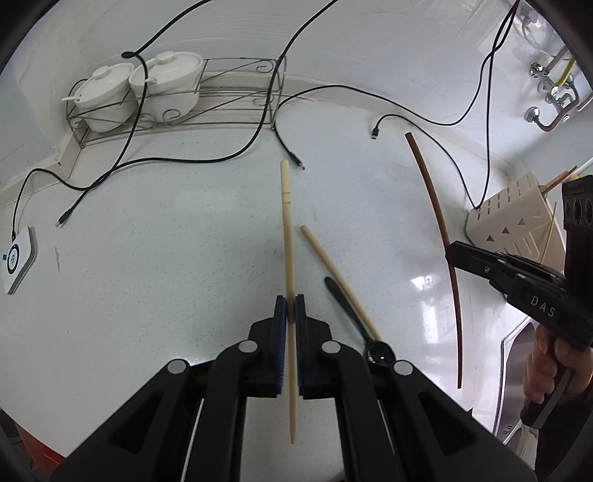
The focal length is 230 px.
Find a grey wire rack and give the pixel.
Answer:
(237, 93)

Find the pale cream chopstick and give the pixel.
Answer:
[287, 238]

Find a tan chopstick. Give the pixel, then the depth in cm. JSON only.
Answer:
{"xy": [333, 271], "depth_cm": 24.4}

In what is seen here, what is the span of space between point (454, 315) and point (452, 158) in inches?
14.23

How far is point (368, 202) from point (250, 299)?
0.188 meters

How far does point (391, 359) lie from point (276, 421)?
0.139 metres

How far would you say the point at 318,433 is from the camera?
7.28 inches

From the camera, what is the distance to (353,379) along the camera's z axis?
6.3 centimetres

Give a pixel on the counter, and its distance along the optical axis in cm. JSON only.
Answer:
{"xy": [156, 266], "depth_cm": 20.4}

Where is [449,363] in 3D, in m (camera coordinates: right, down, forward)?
(0.221, 0.162, 0.235)

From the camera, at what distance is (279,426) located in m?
0.181

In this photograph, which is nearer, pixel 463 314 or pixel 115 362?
pixel 115 362

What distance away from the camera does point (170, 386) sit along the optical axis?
0.056 metres

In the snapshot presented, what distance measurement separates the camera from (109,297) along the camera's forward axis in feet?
0.587

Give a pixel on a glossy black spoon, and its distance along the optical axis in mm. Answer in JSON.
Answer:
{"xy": [379, 353], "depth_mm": 217}

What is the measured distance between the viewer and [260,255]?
0.235 m

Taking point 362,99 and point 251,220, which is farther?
point 362,99

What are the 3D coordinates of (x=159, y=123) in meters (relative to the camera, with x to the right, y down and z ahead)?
(-0.172, -0.161, 0.223)

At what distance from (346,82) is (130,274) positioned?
42.0cm

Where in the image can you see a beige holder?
(507, 227)

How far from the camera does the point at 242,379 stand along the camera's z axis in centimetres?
6.6

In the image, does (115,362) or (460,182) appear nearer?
(115,362)

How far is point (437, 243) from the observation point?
29.2 cm
